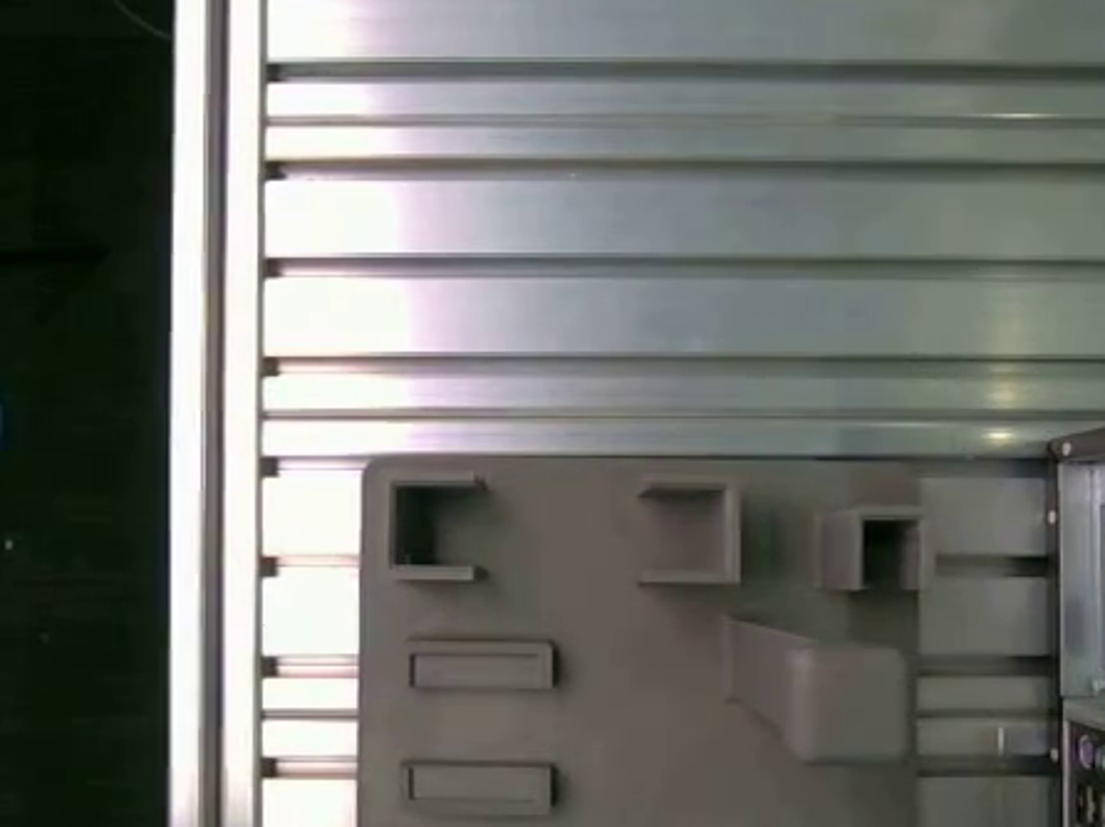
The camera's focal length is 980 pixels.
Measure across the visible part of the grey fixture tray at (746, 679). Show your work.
True size ≈ 27.4 cm
Opposite edges: (359, 729), (1050, 740)
Apparent size = √((1050 - 359)² + (740 - 729)²) = 691 px
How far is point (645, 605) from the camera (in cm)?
38.2
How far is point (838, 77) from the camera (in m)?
0.394
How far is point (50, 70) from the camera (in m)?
1.243
